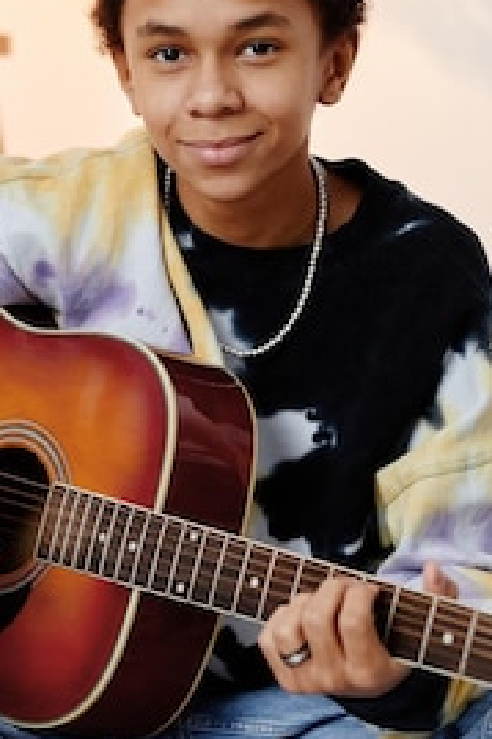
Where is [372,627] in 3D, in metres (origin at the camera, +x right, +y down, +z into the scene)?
(0.08, 0.17, 1.40)

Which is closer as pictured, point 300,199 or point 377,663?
point 377,663

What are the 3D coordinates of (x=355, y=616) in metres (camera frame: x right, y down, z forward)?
(0.07, 0.16, 1.39)

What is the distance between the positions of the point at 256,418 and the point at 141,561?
19cm

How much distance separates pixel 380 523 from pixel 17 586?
293mm

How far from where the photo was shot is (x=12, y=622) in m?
1.64

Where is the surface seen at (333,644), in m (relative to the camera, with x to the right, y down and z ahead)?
(0.06, 0.18, 1.41)

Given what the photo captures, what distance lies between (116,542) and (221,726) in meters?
0.26

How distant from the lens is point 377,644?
55.2 inches

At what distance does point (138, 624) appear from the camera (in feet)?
5.22

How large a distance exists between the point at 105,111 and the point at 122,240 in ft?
4.48

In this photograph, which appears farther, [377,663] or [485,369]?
[485,369]

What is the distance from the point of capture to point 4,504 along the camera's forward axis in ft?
5.48

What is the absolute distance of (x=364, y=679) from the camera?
1409 mm

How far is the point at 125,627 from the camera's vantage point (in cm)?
159

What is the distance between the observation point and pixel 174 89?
5.55 ft

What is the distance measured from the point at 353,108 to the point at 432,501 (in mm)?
1131

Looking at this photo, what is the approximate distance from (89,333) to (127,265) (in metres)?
0.09

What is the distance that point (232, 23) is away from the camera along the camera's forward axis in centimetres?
167

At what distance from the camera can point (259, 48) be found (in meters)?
1.69
